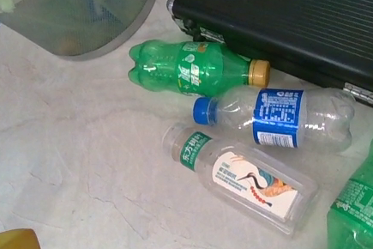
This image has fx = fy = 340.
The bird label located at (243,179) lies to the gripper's right.
